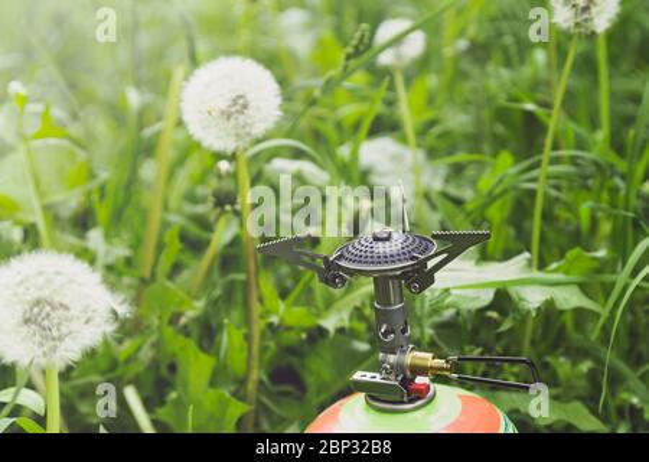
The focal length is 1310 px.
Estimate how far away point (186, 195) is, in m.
0.99
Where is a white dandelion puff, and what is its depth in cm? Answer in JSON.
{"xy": [230, 103], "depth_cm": 70.8}
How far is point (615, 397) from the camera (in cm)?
78.0
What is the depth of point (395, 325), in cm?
63.3
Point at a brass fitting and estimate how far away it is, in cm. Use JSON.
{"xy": [426, 364], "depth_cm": 62.7}
